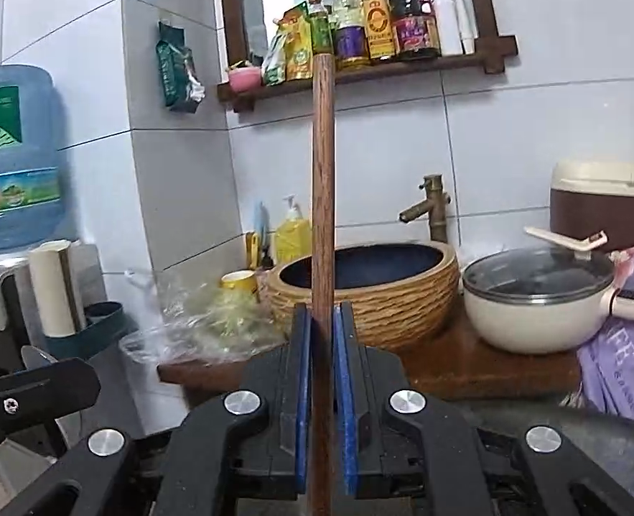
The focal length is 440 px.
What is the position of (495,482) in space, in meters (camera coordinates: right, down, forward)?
(0.033, 0.044, 0.072)

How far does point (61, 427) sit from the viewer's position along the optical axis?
772mm

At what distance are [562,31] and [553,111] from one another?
205mm

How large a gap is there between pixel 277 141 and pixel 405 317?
2.086 feet

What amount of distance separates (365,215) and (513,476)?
1.071 meters

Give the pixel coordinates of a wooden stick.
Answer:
(322, 182)

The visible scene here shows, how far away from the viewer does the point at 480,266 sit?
2.566 feet

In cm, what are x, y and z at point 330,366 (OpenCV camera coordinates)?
(0.4, 3.1, 12.6)

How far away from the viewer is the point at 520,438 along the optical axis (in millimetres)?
74

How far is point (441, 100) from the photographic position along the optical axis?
997 millimetres

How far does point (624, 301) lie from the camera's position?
0.565 m

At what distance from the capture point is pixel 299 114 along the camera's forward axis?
3.649ft

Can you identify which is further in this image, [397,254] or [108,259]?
[397,254]

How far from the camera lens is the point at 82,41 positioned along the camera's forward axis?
2.632 feet

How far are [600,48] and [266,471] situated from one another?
1.171 meters

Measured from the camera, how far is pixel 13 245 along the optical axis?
0.767 metres

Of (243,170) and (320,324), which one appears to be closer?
(320,324)

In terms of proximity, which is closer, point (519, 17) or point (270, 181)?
point (519, 17)
